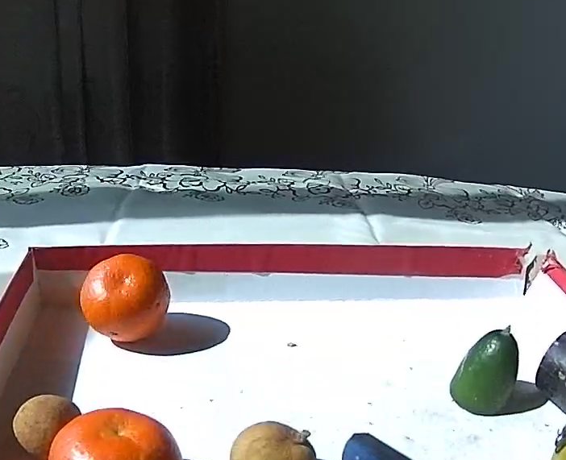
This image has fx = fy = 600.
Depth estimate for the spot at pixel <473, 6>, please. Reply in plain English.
Estimated at 1.22m.
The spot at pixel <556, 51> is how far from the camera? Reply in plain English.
It's 1.21m away.
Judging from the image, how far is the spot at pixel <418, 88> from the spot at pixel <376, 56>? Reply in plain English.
About 0.11m apart.
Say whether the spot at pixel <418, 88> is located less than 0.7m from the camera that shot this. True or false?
False
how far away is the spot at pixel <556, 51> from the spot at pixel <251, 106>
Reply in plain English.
Somewhere around 0.72m.
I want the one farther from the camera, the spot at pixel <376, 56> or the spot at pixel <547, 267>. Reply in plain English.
I think the spot at pixel <376, 56>.
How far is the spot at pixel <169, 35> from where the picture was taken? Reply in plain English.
That's 1.16m.
